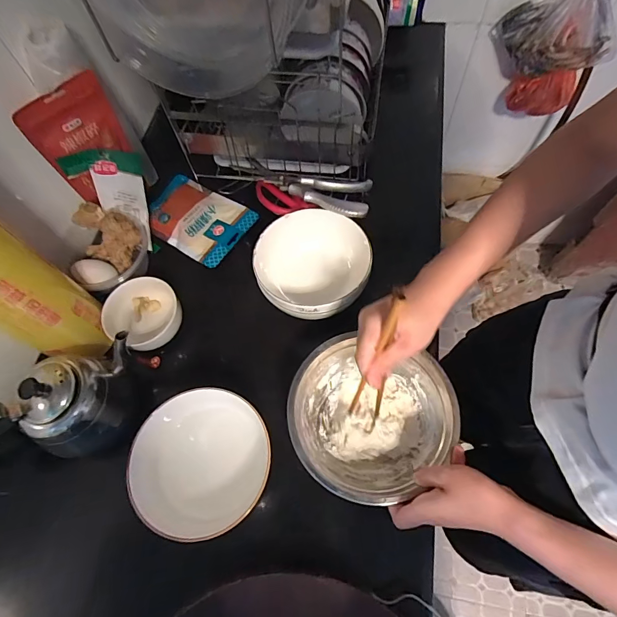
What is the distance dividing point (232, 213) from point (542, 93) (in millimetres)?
759

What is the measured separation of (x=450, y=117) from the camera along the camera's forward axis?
103.3 centimetres

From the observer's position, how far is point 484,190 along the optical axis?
4.178ft

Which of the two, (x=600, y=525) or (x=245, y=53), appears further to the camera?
(x=245, y=53)

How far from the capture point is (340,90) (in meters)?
0.521

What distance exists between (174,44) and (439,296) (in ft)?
1.246

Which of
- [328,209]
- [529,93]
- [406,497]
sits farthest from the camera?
[529,93]

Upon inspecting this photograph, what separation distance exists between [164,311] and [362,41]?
51.2 centimetres

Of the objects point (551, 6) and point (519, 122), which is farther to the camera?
point (519, 122)

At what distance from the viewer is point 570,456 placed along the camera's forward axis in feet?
1.104

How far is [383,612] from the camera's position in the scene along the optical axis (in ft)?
1.281

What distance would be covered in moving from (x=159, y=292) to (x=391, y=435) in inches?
15.19

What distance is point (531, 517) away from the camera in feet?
1.067

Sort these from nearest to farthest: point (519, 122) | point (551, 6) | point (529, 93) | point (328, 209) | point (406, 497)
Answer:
point (406, 497)
point (328, 209)
point (551, 6)
point (529, 93)
point (519, 122)

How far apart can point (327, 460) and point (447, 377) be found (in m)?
0.175

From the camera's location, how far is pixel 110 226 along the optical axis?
21.98 inches

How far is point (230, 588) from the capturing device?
1.307 ft

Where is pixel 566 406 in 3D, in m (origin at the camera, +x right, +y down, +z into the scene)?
(0.233, 0.088, 0.344)

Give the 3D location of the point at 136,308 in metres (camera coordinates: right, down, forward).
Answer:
(-0.258, 0.000, 0.569)

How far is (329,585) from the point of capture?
1.302ft

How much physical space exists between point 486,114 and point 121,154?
3.107ft

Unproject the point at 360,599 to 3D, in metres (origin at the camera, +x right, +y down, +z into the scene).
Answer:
(0.053, 0.300, 0.392)

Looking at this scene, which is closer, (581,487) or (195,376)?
(581,487)
